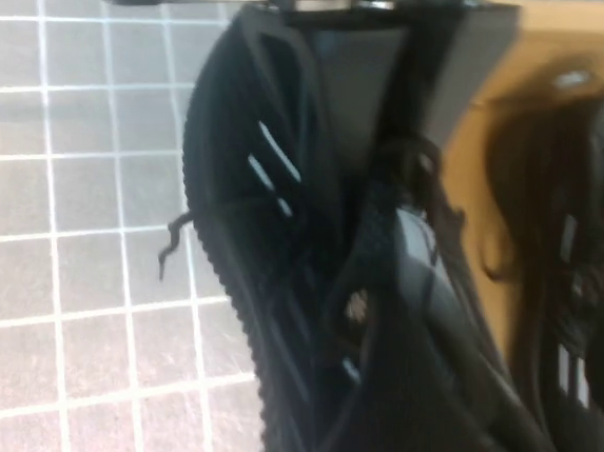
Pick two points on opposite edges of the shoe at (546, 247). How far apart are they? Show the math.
Actual span ≈ 19.7 cm
Edges: (546, 115), (546, 430)
Span in pixels = 430 - 115 = 315 px
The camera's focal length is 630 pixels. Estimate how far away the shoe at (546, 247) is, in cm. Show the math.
Distance from the camera = focal length × actual span / span in pixels = 630 × 19.7 / 315 = 39.4 cm
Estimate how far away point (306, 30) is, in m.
0.145
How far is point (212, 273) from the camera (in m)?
0.393
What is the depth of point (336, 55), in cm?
14.3
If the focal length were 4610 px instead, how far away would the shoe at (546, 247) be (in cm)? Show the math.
Distance from the camera = focal length × actual span / span in pixels = 4610 × 19.7 / 315 = 288.3 cm
